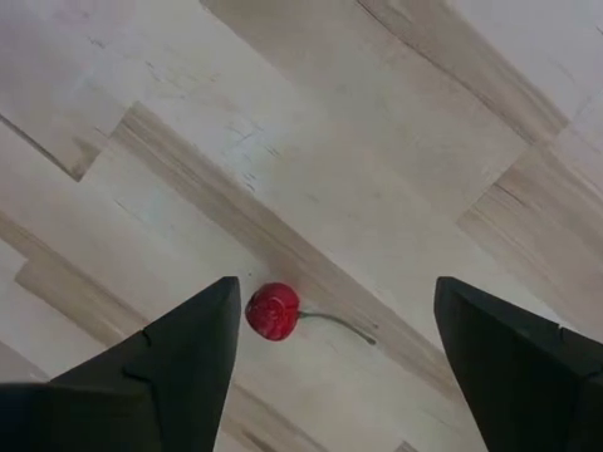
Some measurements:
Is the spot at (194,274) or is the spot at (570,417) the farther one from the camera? The spot at (194,274)
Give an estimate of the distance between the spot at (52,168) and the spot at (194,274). 7.3 cm
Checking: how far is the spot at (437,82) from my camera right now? 15.2 cm
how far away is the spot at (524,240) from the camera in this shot 16.2 cm
